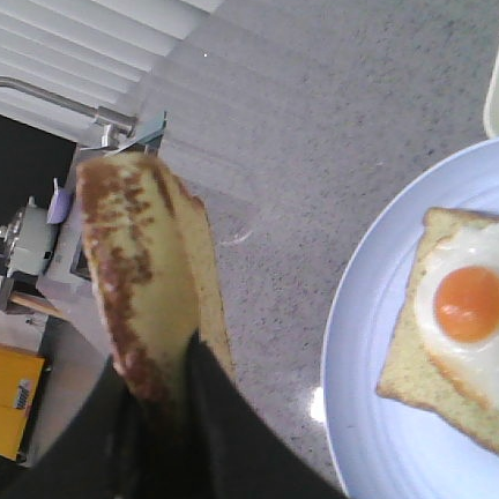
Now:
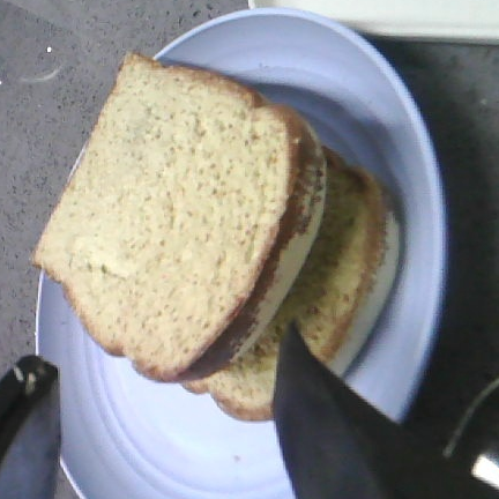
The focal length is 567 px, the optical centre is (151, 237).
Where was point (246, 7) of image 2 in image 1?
[485, 138]
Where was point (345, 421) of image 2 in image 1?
on the gripper
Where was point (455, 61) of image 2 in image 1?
out of view
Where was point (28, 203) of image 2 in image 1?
[279, 332]
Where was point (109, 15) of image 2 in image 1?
[339, 167]
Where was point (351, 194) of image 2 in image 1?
out of view
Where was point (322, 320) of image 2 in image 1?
out of view
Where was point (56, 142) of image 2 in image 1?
[300, 276]
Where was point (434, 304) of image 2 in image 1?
out of view
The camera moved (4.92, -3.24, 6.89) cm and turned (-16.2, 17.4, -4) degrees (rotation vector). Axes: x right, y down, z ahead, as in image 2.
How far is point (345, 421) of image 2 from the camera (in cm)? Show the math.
In image 1: it moves with the camera, so can't triangulate
Estimated depth ≈ 8.3 cm
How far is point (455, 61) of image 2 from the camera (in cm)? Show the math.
In image 1: out of view, so can't triangulate
Estimated depth ≈ 19.7 cm
